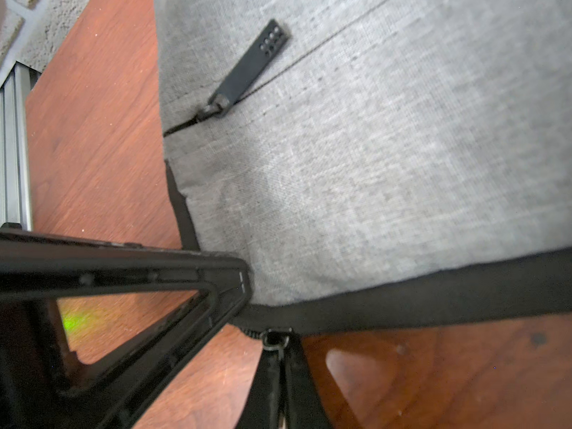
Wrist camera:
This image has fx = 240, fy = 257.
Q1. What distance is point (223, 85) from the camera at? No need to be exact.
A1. 10 cm

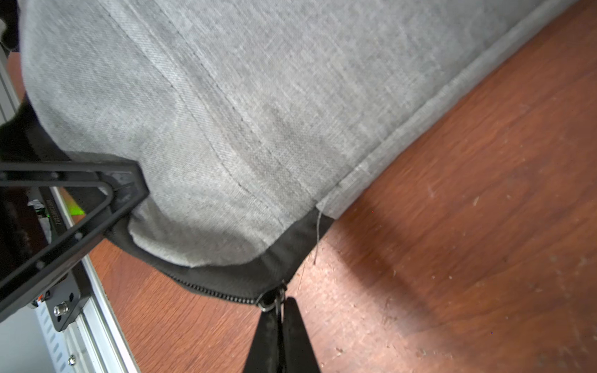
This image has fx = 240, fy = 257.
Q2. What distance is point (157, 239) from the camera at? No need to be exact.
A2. 11 cm

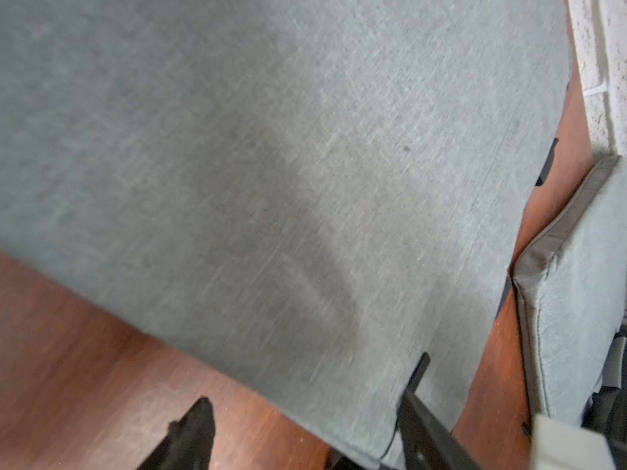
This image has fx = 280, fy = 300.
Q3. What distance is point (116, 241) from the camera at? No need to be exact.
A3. 9 cm

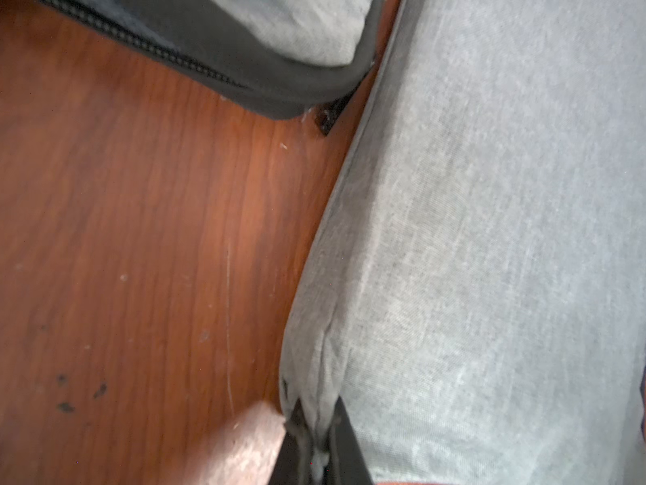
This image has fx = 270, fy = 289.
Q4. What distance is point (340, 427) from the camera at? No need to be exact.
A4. 7 cm

